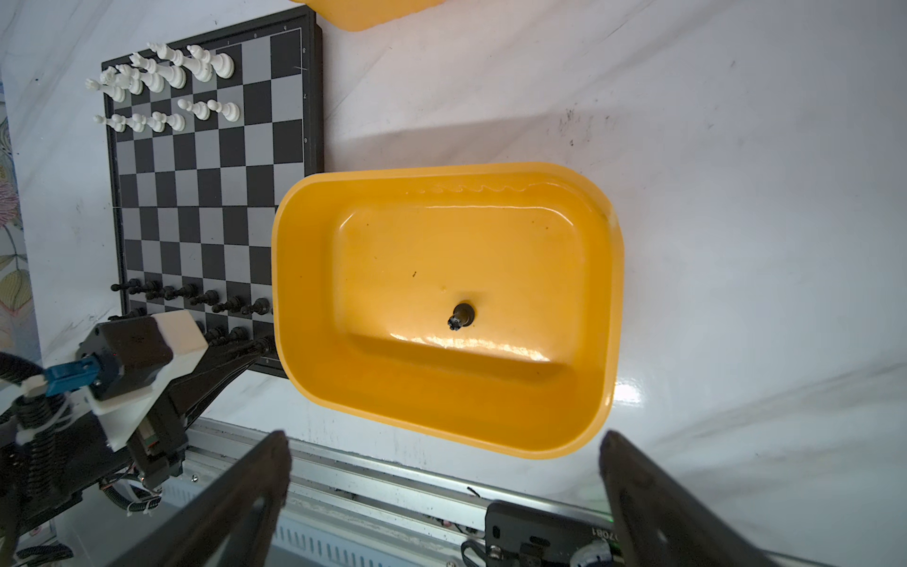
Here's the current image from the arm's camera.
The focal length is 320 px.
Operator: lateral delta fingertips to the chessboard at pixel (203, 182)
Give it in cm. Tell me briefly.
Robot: Probably 24.6 centimetres to the left.
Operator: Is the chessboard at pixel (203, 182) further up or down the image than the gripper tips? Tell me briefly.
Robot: In the image, the chessboard at pixel (203, 182) appears further up.
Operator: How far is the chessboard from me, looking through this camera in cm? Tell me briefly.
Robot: Roughly 33.2 centimetres from the viewpoint.
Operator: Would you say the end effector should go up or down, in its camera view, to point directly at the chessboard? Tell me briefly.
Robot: Up.
